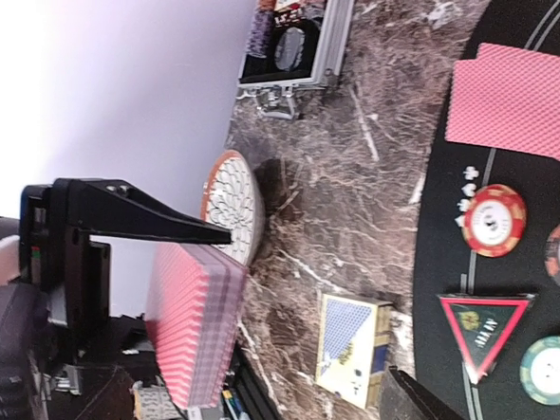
**Question:** I need to line up with the red triangle. How far sideways? [millimeters] Answer in JSON. Count left as positive.
**Answer:** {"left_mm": -142}

**Question:** find the forward offset of the red triangle from the fingertips along the approach axis
[millimeters] Answer in JSON.
**Answer:** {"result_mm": 48}

